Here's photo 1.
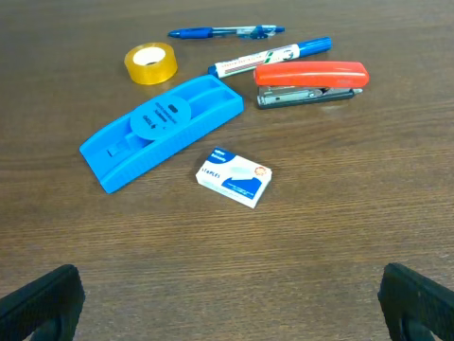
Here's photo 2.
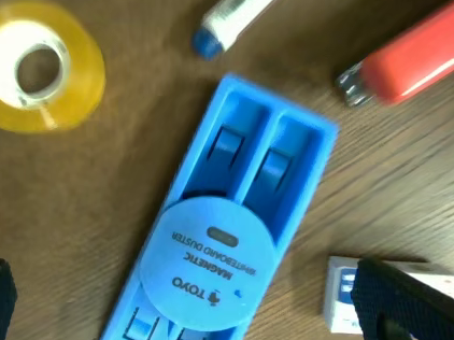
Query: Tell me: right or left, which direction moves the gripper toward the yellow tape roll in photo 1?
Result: left
